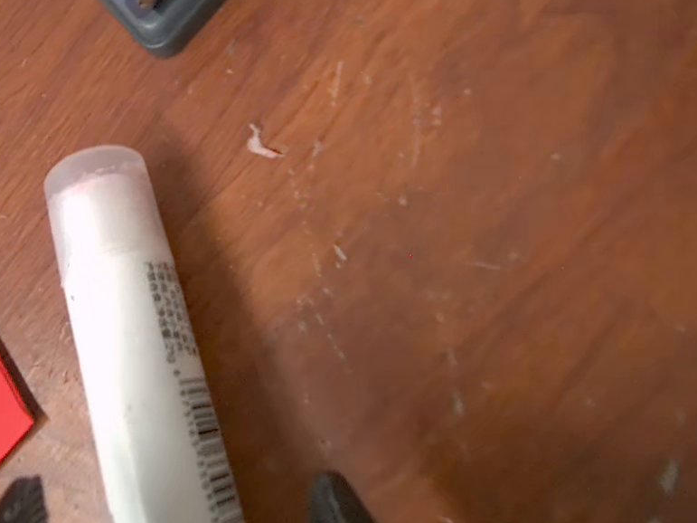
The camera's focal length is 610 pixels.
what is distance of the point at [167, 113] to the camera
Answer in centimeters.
14.9 centimeters
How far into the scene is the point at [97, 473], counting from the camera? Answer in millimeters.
139 millimeters
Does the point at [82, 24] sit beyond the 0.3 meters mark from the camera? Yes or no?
no
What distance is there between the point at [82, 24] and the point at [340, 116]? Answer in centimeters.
8.2 centimeters
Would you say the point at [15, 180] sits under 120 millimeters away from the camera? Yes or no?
no
